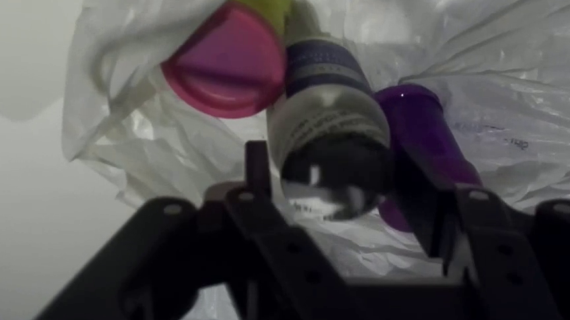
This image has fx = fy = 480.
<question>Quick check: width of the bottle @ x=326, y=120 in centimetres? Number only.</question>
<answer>4.5</answer>
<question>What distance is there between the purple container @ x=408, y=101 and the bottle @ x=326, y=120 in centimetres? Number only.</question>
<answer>7.7</answer>
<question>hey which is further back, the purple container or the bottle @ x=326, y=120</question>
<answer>purple container</answer>
